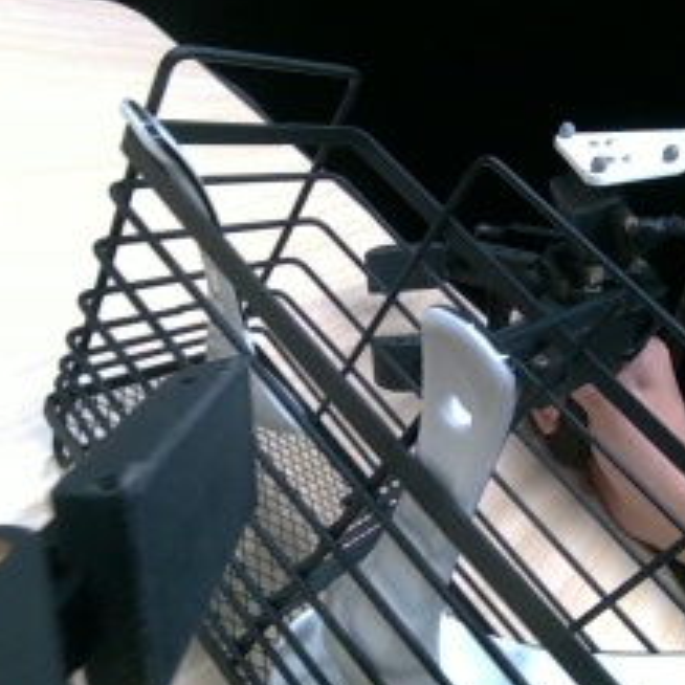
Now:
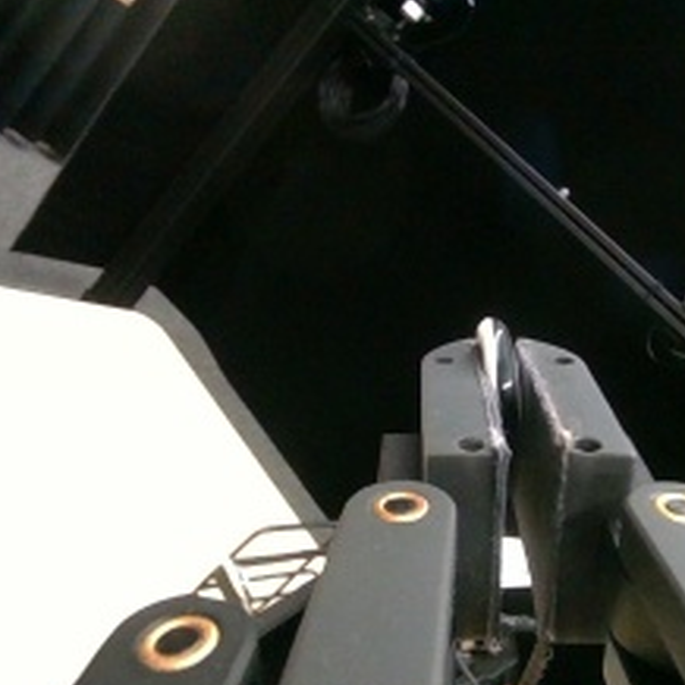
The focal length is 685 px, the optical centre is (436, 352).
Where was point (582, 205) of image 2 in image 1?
out of view
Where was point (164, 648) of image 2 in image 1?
on the gripper
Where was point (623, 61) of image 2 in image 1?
out of view
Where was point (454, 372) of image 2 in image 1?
moved
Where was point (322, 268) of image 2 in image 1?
out of view
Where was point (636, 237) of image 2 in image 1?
out of view
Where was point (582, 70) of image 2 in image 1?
out of view
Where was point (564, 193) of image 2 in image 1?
out of view
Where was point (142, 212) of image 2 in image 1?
out of view
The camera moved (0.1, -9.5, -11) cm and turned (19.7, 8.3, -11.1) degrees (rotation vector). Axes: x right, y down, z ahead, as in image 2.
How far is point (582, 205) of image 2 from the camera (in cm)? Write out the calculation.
Match in image 1: out of view, so can't triangulate
Depth by eye ≈ 130.3 cm
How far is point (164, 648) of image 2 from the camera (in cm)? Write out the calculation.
Match in image 1: it moves with the camera, so can't triangulate
Depth by eye ≈ 5.5 cm
